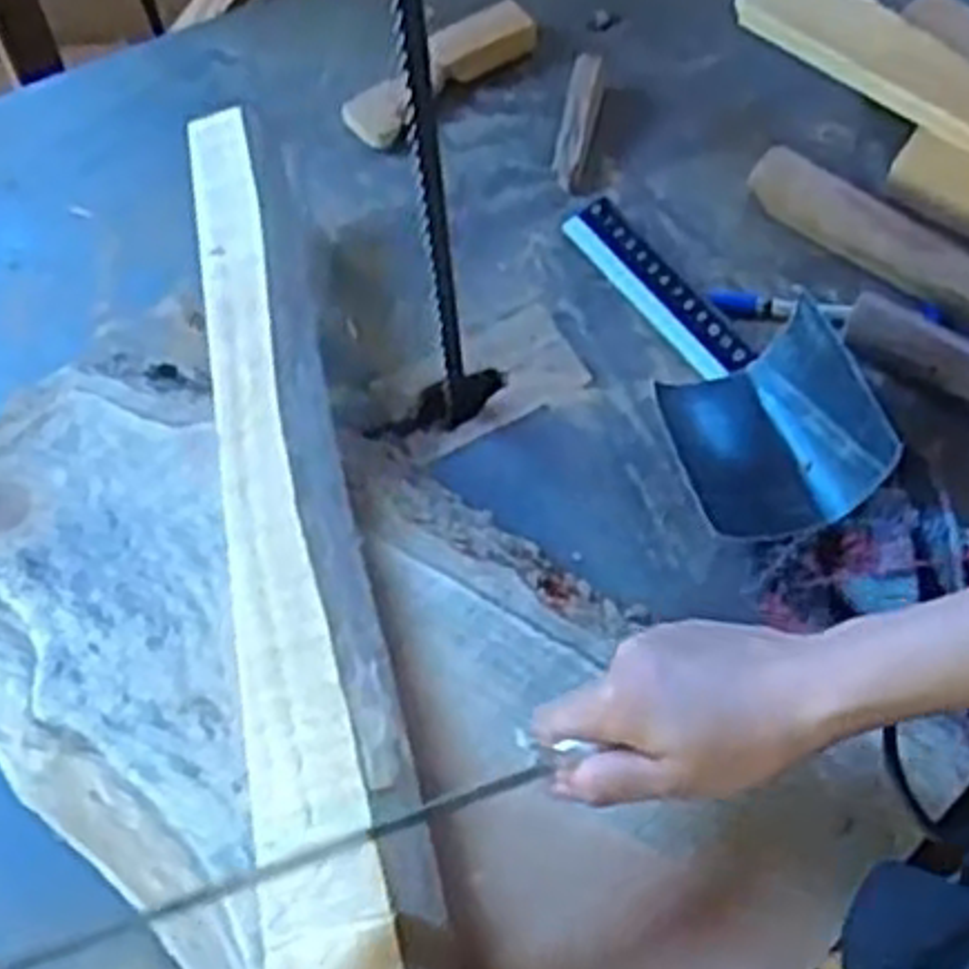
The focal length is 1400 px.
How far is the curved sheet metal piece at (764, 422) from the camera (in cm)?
66.8
